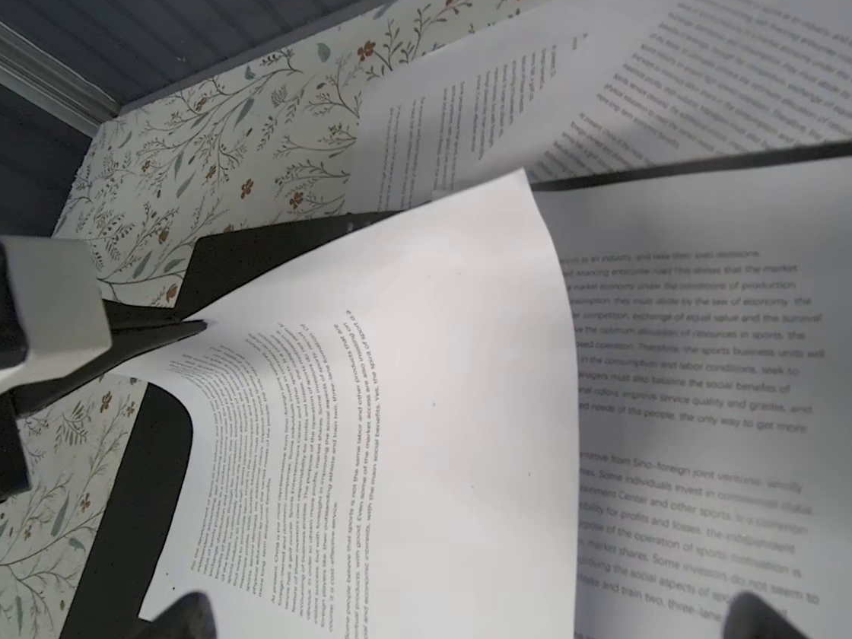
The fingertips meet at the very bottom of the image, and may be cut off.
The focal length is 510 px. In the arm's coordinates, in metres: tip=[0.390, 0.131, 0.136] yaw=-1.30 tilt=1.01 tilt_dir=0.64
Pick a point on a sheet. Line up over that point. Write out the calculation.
Sheet: pixel (373, 534)
Going straight down, the gripper lands at: (628, 604)
Offset right in the image ≈ -0.122 m
Offset up in the image ≈ 0.029 m
Image right, in the arm's axes = (cos(yaw), sin(yaw)) = (cos(-1.30), sin(-1.30)) = (0.267, -0.964)
Image up, in the arm's axes = (-sin(yaw), cos(yaw)) = (0.964, 0.267)
Move = offset right × image right + offset up × image up = -0.122 × (0.267, -0.964) + 0.029 × (0.964, 0.267) = (-0.005, 0.125) m
New position = tip + move = (0.390, 0.131) + (-0.005, 0.125) = (0.385, 0.256) m
Distance to move = √((-0.005)² + 0.125²) = 0.125 m
Lined up before the move (within 0.02 m)? 0.125 ≥ 0.02, so no
